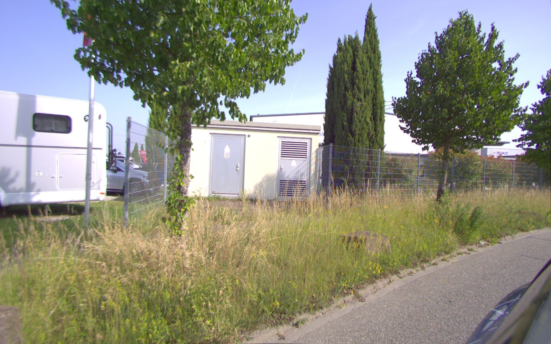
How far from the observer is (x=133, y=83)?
308cm

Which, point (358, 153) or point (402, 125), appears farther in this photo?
point (358, 153)

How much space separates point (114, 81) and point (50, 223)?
444cm

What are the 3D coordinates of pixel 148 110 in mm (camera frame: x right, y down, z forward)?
(-5253, -2371, 12129)

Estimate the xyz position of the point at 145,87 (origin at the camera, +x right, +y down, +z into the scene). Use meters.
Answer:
(-1.16, -0.72, 2.62)

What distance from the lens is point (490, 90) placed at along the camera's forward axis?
6.45 metres

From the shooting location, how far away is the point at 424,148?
8.73 metres

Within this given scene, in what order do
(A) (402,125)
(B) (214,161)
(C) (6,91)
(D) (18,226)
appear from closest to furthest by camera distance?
(D) (18,226), (C) (6,91), (A) (402,125), (B) (214,161)

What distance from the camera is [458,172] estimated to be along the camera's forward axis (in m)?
13.8

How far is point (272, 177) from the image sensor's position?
1036cm

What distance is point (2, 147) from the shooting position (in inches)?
244

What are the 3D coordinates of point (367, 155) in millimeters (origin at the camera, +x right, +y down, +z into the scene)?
(3672, -491, 10905)

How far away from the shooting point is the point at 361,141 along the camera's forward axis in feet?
34.5

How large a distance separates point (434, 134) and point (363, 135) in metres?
2.69

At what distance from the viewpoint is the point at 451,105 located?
7.29 m

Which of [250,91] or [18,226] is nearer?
[250,91]

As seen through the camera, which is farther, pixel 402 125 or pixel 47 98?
pixel 402 125

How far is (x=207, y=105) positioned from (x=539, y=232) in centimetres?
918

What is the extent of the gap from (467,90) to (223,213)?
23.3 feet

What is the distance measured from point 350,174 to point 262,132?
3577 mm

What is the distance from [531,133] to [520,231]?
723 centimetres

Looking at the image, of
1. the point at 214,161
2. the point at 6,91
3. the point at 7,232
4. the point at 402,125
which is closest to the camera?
the point at 7,232

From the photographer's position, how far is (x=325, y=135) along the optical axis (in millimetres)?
12401
